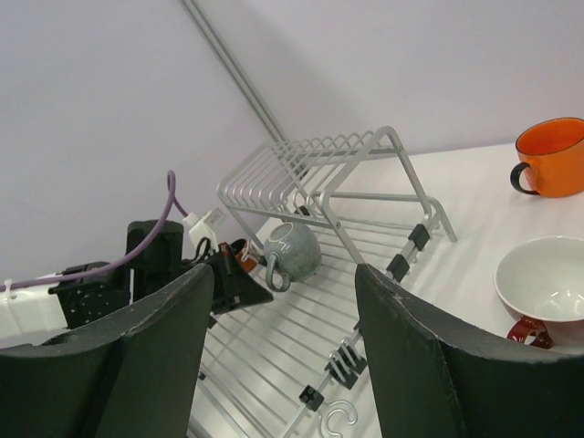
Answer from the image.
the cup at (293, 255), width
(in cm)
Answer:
10.1 cm
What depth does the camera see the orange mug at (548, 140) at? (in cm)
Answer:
54.4 cm
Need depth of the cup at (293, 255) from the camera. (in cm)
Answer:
60.6 cm
